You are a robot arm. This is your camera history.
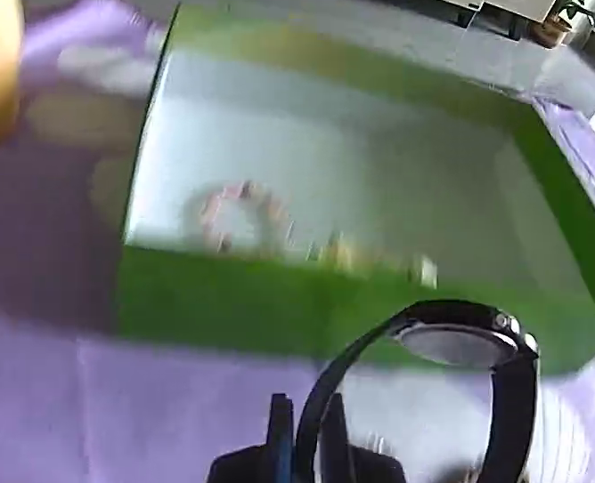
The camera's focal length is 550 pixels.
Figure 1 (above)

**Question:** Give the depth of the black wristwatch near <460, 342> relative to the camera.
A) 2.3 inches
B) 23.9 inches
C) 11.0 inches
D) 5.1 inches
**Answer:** D)

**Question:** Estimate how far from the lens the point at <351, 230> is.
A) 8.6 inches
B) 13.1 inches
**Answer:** B)

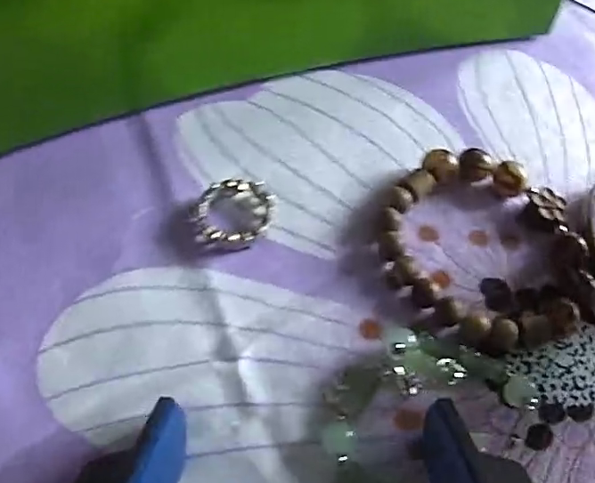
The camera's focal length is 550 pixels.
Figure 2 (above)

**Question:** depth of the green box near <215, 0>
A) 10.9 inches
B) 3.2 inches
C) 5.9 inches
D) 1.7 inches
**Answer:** C)

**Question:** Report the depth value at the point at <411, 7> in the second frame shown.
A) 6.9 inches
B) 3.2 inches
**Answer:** A)

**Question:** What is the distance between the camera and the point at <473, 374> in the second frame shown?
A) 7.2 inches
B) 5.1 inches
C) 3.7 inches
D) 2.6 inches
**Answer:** B)

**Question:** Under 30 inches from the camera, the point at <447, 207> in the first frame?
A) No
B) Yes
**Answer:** B)

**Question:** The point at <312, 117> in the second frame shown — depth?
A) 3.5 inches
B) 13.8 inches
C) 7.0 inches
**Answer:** C)

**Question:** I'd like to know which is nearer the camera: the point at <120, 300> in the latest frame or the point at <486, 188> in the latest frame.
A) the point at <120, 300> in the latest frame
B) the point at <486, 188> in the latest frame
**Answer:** A)

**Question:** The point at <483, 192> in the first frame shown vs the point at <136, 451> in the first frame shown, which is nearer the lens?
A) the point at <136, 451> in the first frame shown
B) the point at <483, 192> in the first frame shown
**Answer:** A)

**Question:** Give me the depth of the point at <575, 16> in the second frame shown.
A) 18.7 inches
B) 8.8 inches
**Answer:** B)

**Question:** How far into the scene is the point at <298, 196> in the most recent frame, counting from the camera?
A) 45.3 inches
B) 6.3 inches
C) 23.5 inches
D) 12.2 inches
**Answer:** B)

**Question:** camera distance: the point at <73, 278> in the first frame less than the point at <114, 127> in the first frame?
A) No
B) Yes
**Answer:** B)

